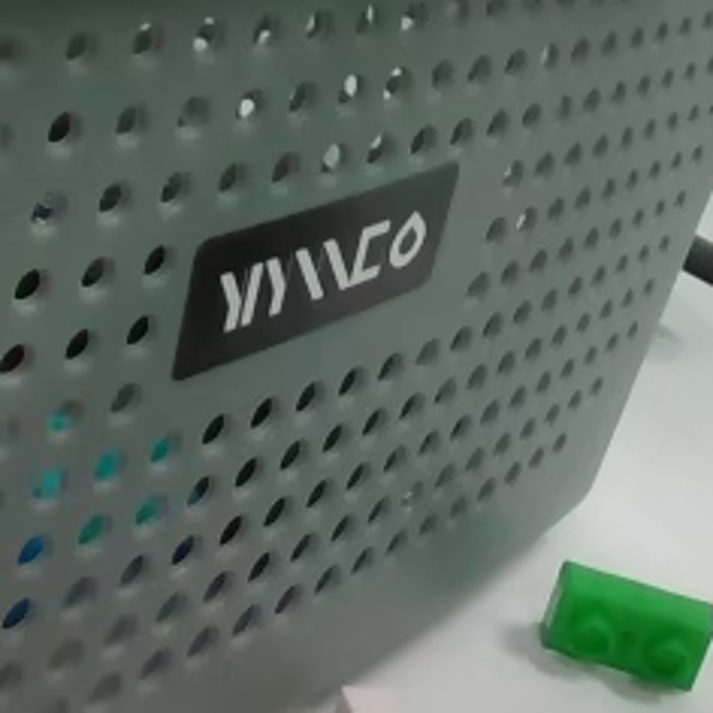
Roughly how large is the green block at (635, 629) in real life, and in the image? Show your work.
True span ≈ 3.1 cm
Edge pixels: (551, 603), (704, 650)
Span in the image = √((704 - 551)² + (650 - 603)²) = 160 px
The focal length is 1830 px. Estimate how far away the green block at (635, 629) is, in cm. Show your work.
Distance from the camera = focal length × true span / span in the image = 1830 × 3.1 / 160 = 35.5 cm
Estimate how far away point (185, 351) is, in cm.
24.4
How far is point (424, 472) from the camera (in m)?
0.32
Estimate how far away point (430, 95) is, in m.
0.26
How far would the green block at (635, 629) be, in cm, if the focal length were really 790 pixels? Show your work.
Distance from the camera = focal length × true span / span in the image = 790 × 3.1 / 160 = 15.3 cm
